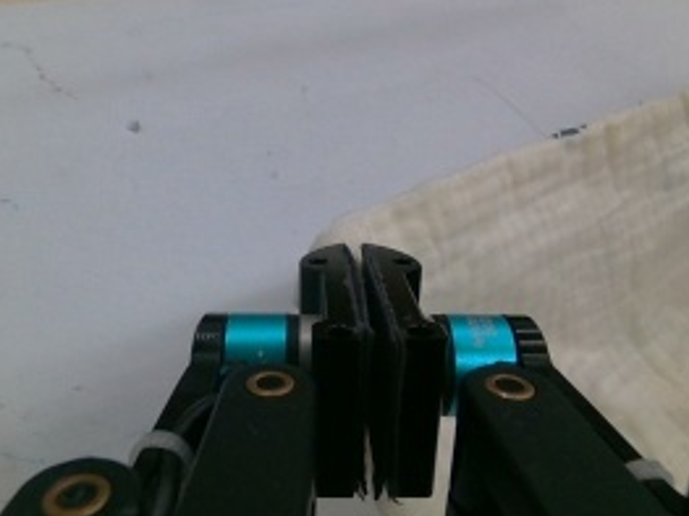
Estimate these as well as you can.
<question>Estimate the depth separation of the point at x=556, y=171 relative to the point at x=349, y=457. Answer in a sentence.</question>
<answer>The difference in camera distance, the point at x=556, y=171 minus the point at x=349, y=457, is 113 mm.</answer>
<question>Distance between the point at x=307, y=17 and the point at x=189, y=171 please
Answer in a sentence.</question>
<answer>Measured in 3D, the distance from the point at x=307, y=17 to the point at x=189, y=171 is 142 mm.</answer>
<question>So how far away from us is the point at x=307, y=17 in this picture? Answer in a sentence.</question>
<answer>Along the camera's viewing axis, the point at x=307, y=17 is 311 mm out.</answer>
<question>How far off is the point at x=129, y=205 from whoever took this picture? Answer in a sentence.</question>
<answer>The range from the camera to the point at x=129, y=205 is 197 mm.</answer>
<question>i need the depth for the point at x=189, y=171
Answer in a sentence.</question>
<answer>The point at x=189, y=171 lies at roughly 216 mm from the camera.</answer>
<question>i need the depth for the point at x=357, y=357
Answer in a sentence.</question>
<answer>From the viewpoint of this photo, the point at x=357, y=357 is 80 mm away.</answer>
<question>How far is the point at x=182, y=271 from me, looking through this camera? Answer in a sentence.</question>
<answer>The z-distance from the camera to the point at x=182, y=271 is 187 mm.</answer>
